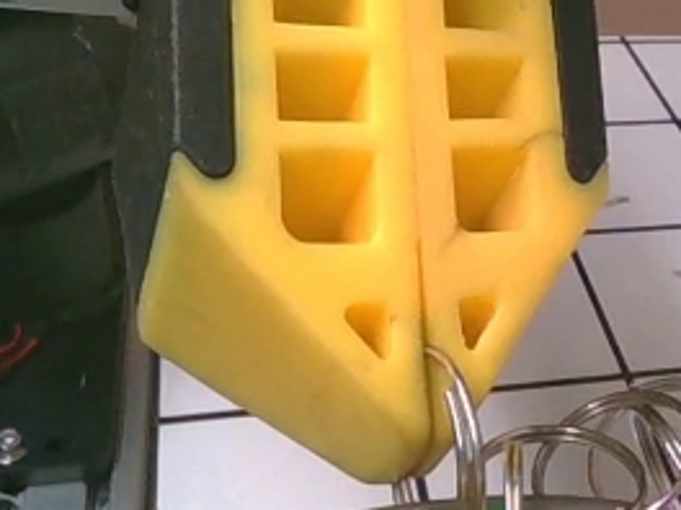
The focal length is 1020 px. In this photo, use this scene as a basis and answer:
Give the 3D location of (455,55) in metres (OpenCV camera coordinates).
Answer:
(0.013, -0.023, 0.117)

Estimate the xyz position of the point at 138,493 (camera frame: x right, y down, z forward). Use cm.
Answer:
(-7.3, 8.8, 39.4)

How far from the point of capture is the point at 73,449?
0.400m

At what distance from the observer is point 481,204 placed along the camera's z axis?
122mm

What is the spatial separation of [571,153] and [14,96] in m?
0.277

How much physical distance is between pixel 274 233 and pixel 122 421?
1.075ft

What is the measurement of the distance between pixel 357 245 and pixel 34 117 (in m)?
0.280

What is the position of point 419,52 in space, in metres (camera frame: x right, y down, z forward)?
(0.009, -0.023, 0.115)

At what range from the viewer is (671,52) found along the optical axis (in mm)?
664

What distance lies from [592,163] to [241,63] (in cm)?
4.3

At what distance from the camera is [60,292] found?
1.391 feet

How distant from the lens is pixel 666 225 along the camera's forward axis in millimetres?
520

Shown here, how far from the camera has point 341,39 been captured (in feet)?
0.369

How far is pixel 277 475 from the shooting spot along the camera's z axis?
1.310 feet

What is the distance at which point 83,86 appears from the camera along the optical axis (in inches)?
14.58

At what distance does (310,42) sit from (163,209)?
0.93 inches

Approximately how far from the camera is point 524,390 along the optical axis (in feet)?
1.421
